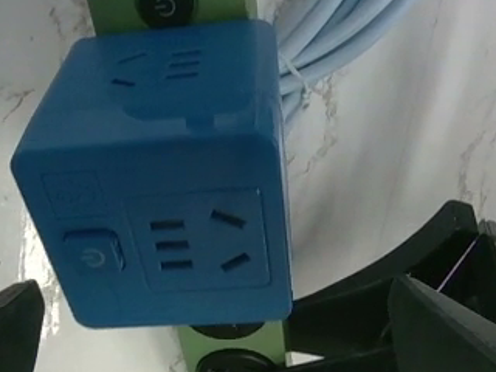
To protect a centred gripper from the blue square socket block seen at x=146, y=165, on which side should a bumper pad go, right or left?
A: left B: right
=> A
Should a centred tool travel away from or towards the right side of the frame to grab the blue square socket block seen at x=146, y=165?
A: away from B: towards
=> A
